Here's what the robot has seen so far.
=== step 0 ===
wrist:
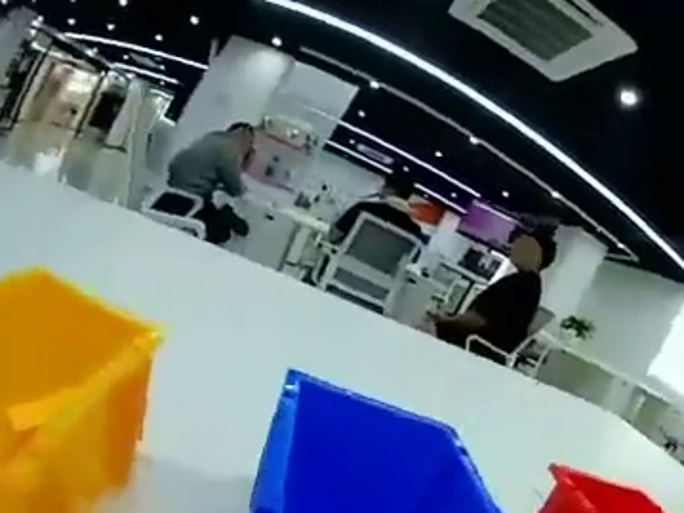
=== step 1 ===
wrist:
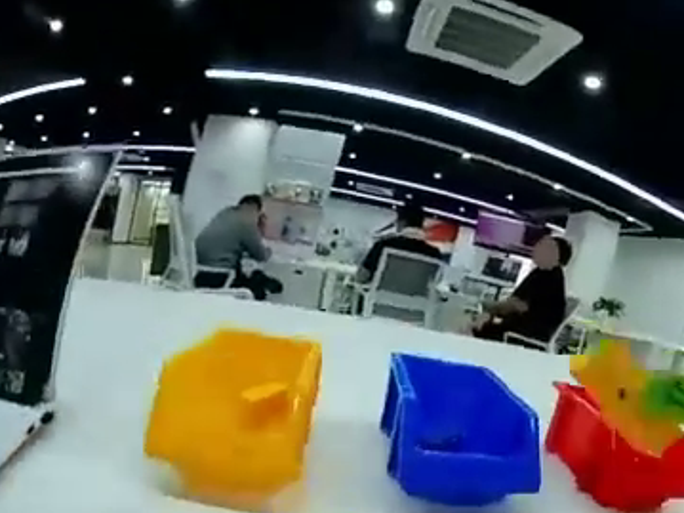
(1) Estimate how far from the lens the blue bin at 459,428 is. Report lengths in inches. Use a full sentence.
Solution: The blue bin at 459,428 lies at roughly 14.6 inches from the camera.
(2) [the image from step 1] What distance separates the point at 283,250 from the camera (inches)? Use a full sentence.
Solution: Relative to the camera, the point at 283,250 sits at a depth of 156.2 inches.
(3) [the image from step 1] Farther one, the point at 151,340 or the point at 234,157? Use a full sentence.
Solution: From the camera's viewpoint, the farther of the point at 151,340 and the point at 234,157 is the point at 234,157.
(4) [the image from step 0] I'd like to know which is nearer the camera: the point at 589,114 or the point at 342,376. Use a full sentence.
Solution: For the point at 589,114 versus the point at 342,376, closer to the camera is the point at 342,376.
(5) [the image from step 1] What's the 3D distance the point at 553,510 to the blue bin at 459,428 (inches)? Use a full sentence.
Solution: Measured point to point, the point at 553,510 and the blue bin at 459,428 are 5.4 inches apart.
